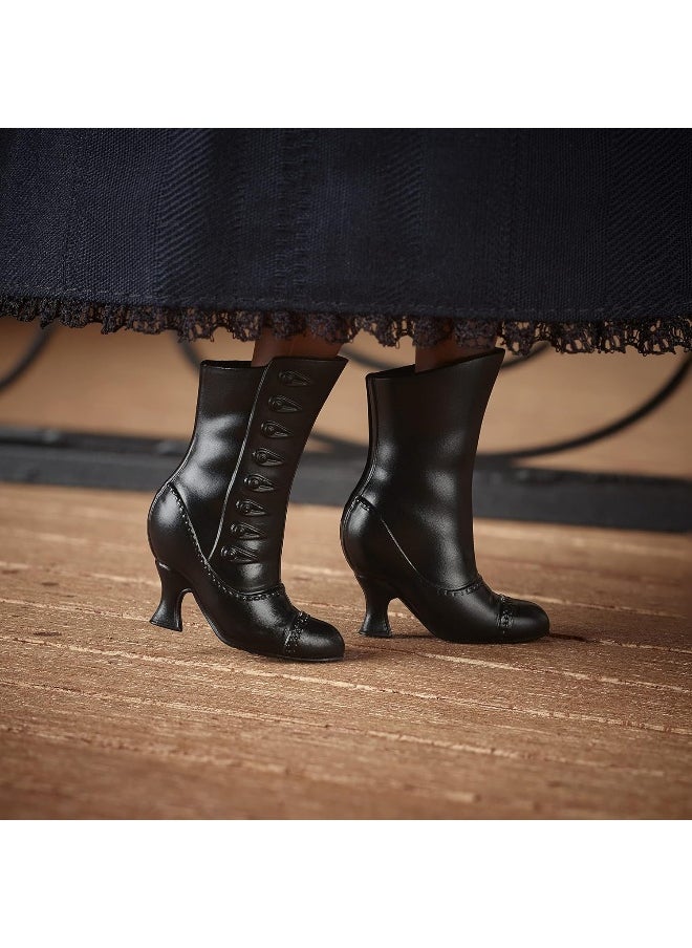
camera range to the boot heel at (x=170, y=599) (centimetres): 20.0
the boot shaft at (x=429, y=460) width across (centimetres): 1.4
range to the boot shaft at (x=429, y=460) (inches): 8.1
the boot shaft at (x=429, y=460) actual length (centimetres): 2.7
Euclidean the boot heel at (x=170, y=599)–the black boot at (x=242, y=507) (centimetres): 1.6
